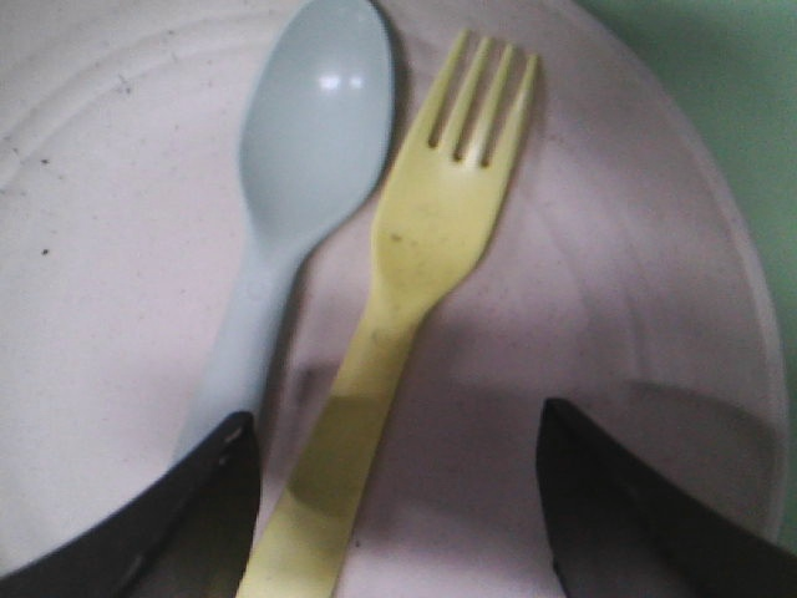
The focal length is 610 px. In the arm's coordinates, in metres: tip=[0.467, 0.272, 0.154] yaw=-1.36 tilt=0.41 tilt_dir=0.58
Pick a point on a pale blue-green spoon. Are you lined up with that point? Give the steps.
Pale blue-green spoon: pixel (319, 118)
Where the gripper would land: (423, 430)
Offset right in the image ≈ -0.019 m
Offset up in the image ≈ 0.068 m
Image right, in the arm's axes = (cos(yaw), sin(yaw)) = (cos(-1.36), sin(-1.36)) = (0.209, -0.978)
Image up, in the arm's axes = (-sin(yaw), cos(yaw)) = (0.978, 0.209)
Move = offset right * image right + offset up * image up = -0.019 * (0.209, -0.978) + 0.068 * (0.978, 0.209) = (0.063, 0.033) m
Goal = tip + move = (0.467, 0.272) + (0.063, 0.033) = (0.530, 0.305) m
Length of the move = sqrt(0.063^2 + 0.033^2) = 0.071 m
Lined up (within 0.02 m)? 0.071 >= 0.02, so no
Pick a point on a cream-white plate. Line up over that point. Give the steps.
Cream-white plate: pixel (615, 298)
Where the gripper would land: (423, 430)
Offset right in the image ≈ 0.042 m
Offset up in the image ≈ 0.029 m
Image right, in the arm's axes = (cos(yaw), sin(yaw)) = (cos(-1.36), sin(-1.36)) = (0.209, -0.978)
Image up, in the arm's axes = (-sin(yaw), cos(yaw)) = (0.978, 0.209)
Move = offset right * image right + offset up * image up = 0.042 * (0.209, -0.978) + 0.029 * (0.978, 0.209) = (0.037, -0.035) m
Goal = tip + move = (0.467, 0.272) + (0.037, -0.035) = (0.504, 0.237) m
Length of the move = sqrt(0.037^2 + (-0.035)^2) = 0.051 m
Lined up before the move (within 0.02 m)? 0.051 >= 0.02, so no
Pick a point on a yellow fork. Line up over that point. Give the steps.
Yellow fork: pixel (443, 192)
Where the gripper would land: (423, 430)
Offset right in the image ≈ 0.007 m
Offset up in the image ≈ 0.052 m
Image right, in the arm's axes = (cos(yaw), sin(yaw)) = (cos(-1.36), sin(-1.36)) = (0.209, -0.978)
Image up, in the arm's axes = (-sin(yaw), cos(yaw)) = (0.978, 0.209)
Move = offset right * image right + offset up * image up = 0.007 * (0.209, -0.978) + 0.052 * (0.978, 0.209) = (0.052, 0.004) m
Goal = tip + move = (0.467, 0.272) + (0.052, 0.004) = (0.519, 0.276) m
Length of the move = sqrt(0.052^2 + 0.004^2) = 0.052 m
Lined up before the move (within 0.02 m)? 0.052 >= 0.02, so no
